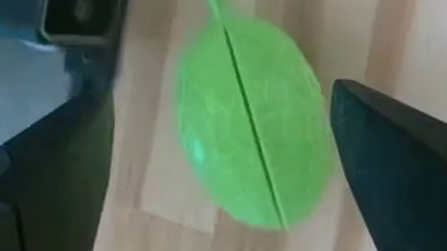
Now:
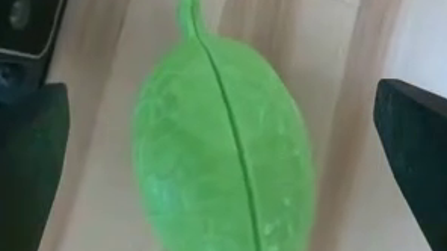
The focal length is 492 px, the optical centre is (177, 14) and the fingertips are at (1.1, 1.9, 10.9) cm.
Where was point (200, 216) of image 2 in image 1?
[224, 168]
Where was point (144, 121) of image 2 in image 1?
[179, 91]
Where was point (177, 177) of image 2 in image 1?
[207, 137]
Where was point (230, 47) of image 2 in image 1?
[248, 25]
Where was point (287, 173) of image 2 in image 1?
[294, 130]
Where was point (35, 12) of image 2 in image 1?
[97, 5]
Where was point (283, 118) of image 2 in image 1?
[290, 86]
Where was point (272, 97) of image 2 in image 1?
[282, 67]
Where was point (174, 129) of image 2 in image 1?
[198, 97]
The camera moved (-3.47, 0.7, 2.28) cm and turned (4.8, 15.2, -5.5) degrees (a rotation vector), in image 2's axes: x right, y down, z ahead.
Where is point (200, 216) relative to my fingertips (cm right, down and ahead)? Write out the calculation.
In image 1: (224, 168)
Lens distortion: small
With the camera's turn undone = (224, 168) rotated by (-4.8, -15.2, 5.5) degrees = (74, 215)
Shift in x = 74 - 200 = -126 px
Pixels from centre = 74 - 177 = -103 px
Depth = (focal length · move right - pixels from centre · move ahead) / shift = (492 · (-3.47) - (-103) · 2.28) / (-126) = (-1707.24 - (-234.84)) / (-126) = -1472.4 / (-126) = 11.7 cm
Right of the camera = (x - centre x) · depth / focal length = (200 - 177) · 11.7 / 492 = 0.5 cm
Down from the camera = (y - centre y) · depth / focal length = (216 - 14) · 11.7 / 492 = 4.8 cm
Offset = (right, down, depth) - fingertips = (0.5, 4.8, 11.7) - (1.1, 1.9, 10.9) = (-0.6, 2.9, 0.8) cm
Between the fingers? no
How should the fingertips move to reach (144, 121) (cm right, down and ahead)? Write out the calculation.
In image 1: (179, 91)
Lens distortion: small
With the camera's turn undone = (179, 91) rotated by (-4.8, -15.2, 5.5) degrees = (34, 131)
Shift in x = 34 - 144 = -110 px
Pixels from centre = 34 - 177 = -143 px
Depth = (focal length · move right - pixels from centre · move ahead) / shift = (492 · (-3.47) - (-143) · 2.28) / (-110) = (-1707.24 - (-326.04)) / (-110) = -1381.2 / (-110) = 12.6 cm
Right of the camera = (x - centre x) · depth / focal length = (144 - 177) · 12.6 / 492 = -0.8 cm
Down from the camera = (y - centre y) · depth / focal length = (121 - 14) · 12.6 / 492 = 2.7 cm
Offset = (right, down, depth) - fingertips = (-0.8, 2.7, 12.6) - (1.1, 1.9, 10.9) = (-1.9, 0.8, 1.7) cm
Between the fingers? maybe
